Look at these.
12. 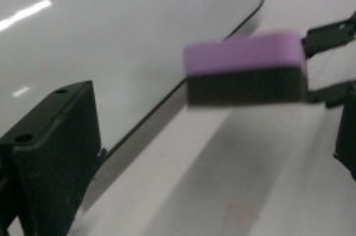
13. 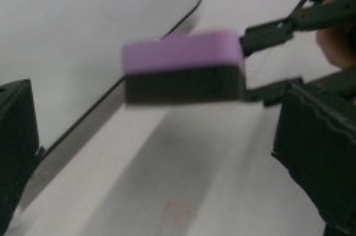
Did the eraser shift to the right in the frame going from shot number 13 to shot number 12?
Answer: Yes.
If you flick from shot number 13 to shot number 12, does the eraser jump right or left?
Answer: Right.
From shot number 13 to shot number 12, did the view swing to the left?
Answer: Yes.
